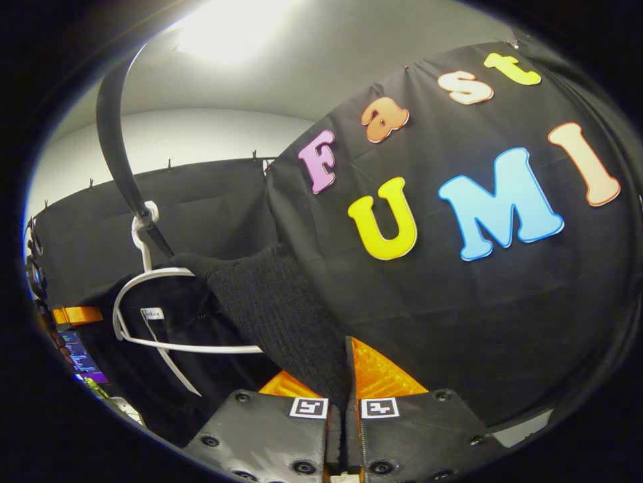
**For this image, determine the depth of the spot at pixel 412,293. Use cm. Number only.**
68.4

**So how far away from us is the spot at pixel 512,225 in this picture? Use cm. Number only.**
41.9

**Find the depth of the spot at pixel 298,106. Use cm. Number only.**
244.5

